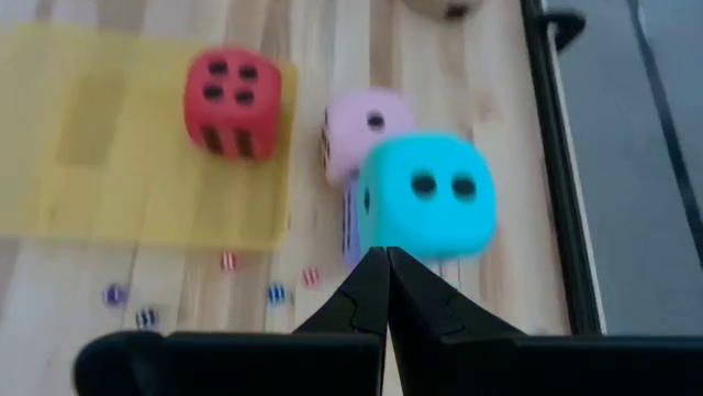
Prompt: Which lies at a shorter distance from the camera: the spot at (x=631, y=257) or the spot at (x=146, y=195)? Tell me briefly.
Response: Closer: the spot at (x=146, y=195)

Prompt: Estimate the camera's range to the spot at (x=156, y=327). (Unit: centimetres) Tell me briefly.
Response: It's about 31.4 cm away.

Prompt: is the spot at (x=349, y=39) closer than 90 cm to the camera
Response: Yes.

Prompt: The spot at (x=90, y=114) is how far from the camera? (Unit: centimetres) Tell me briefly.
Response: Close to 35.7 cm.

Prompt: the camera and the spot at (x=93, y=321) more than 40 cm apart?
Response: No.

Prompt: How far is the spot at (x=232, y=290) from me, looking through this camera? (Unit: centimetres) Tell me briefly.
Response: Estimated at 33.4 cm.

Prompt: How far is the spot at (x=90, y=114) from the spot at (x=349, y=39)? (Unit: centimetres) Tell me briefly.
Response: The distance is about 29.7 cm.

